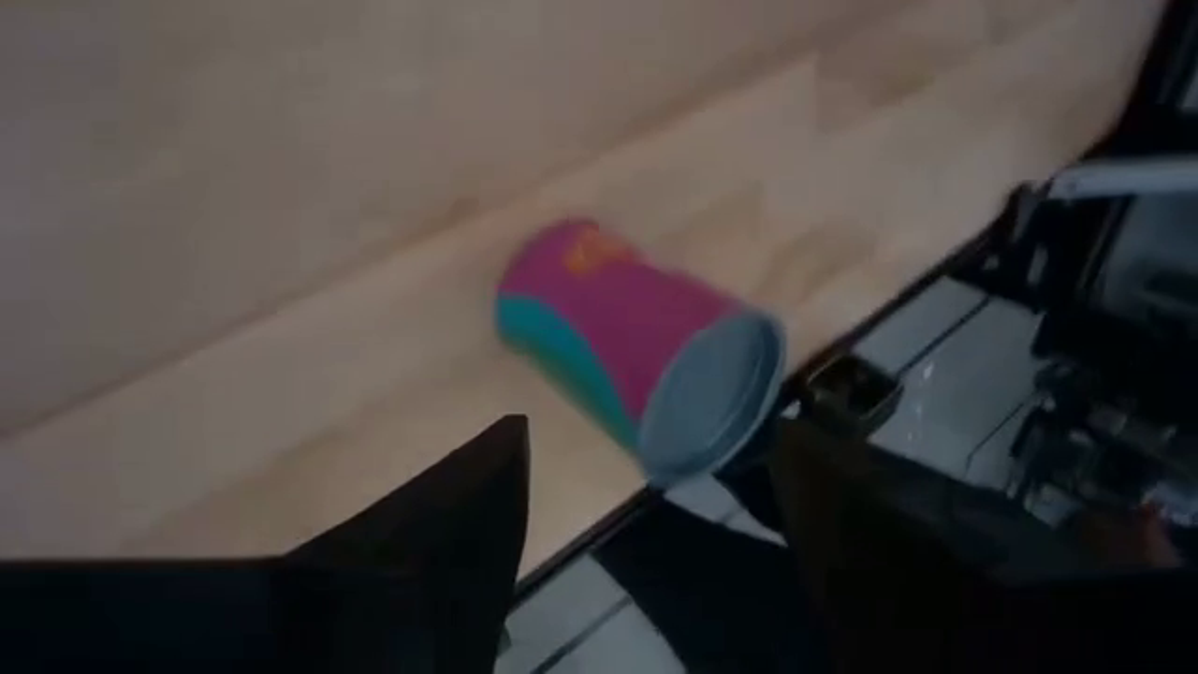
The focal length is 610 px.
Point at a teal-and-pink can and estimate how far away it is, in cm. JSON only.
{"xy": [663, 354], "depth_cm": 17.2}
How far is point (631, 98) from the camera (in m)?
0.220
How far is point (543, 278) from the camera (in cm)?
21.2
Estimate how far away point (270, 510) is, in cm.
21.1
